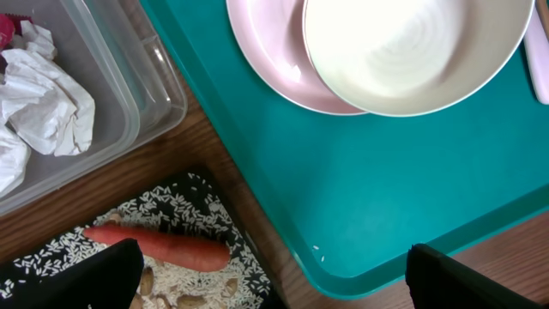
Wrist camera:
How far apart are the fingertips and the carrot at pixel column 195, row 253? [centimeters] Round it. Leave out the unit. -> 17
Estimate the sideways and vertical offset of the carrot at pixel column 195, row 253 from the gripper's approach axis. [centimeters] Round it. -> 7 left, then 11 down
